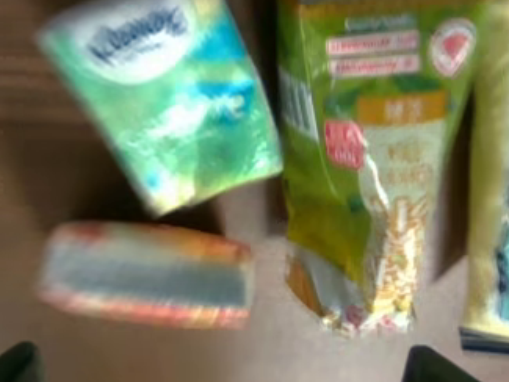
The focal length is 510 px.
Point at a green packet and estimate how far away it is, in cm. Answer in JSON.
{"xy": [379, 13], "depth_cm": 14.0}
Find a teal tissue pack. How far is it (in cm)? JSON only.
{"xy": [143, 47], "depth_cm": 15.5}
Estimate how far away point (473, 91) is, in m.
0.186
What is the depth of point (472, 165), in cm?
20.4
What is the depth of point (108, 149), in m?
0.207
